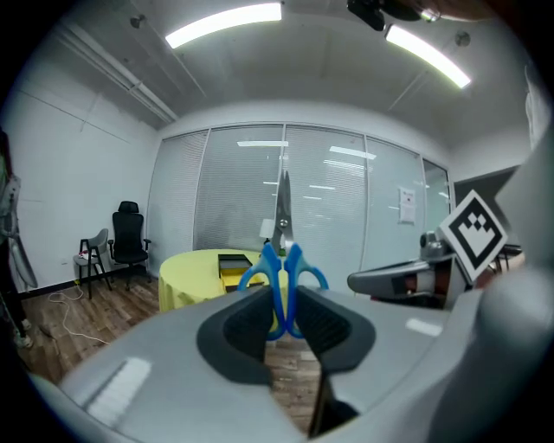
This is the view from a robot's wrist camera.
Find the depth of the yellow cloth at <187, 270>. (in feet) No need to be exact.
2 feet
Estimate how far the spot at pixel <366, 150> lies from the yellow cloth at <187, 270> in the physical scene. (in feet) No need to be exact.
7 feet
What's the straight distance from the spot at pixel <354, 190> over to the spot at pixel <231, 111> (feet)? No need to be exact.
7 feet
What is the direct line distance between the spot at pixel <275, 172> and the spot at pixel <351, 197> (feet)? No need to be exact.
3 feet
Give me the direct distance from the spot at pixel <368, 224> to the spot at pixel <289, 118>. (in feet) No need to be exact.
6 feet
Depth of the spot at pixel <231, 111> from the viewer (feet)? No need to be exact.
5 feet
How much distance separates the camera from the spot at pixel <354, 190> (feet)? No need to be exact.
5 feet
Need depth of the spot at pixel <275, 172> from the camera. (in feet) No need to be exact.
5 feet
